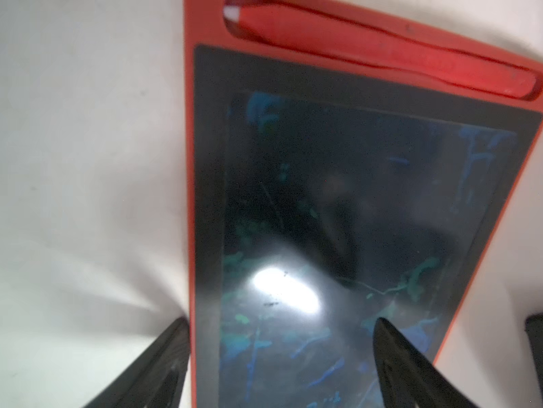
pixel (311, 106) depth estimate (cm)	6.7
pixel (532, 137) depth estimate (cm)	8.4
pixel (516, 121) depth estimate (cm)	8.0
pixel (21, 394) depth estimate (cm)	9.6
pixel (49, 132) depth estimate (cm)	6.4
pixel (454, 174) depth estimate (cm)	8.4
